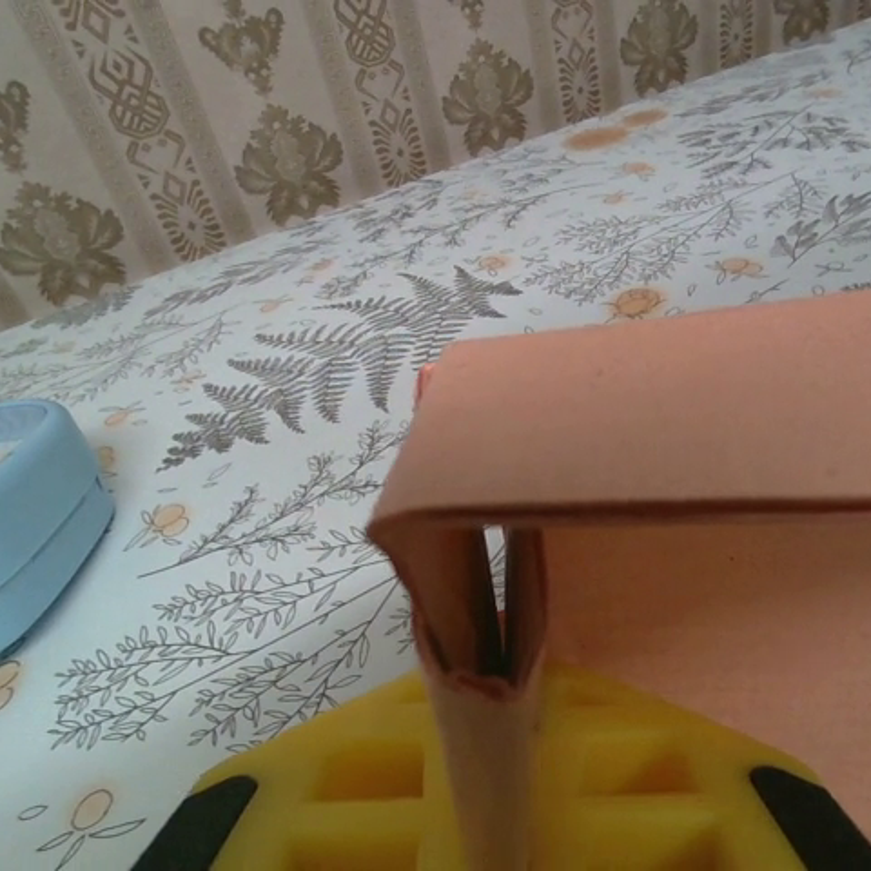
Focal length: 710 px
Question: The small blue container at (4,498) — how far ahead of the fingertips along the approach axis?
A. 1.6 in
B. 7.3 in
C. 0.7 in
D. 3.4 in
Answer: D

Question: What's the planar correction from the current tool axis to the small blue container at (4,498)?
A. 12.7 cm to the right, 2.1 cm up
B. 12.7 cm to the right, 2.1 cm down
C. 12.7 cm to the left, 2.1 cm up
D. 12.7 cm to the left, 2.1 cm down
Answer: D

